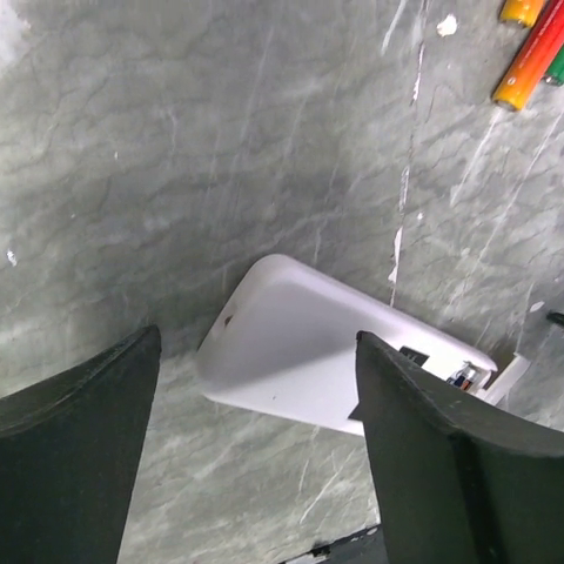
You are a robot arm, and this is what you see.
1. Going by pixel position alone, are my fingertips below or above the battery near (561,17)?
below
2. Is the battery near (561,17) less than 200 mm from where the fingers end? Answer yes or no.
yes
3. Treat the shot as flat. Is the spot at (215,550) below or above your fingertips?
below
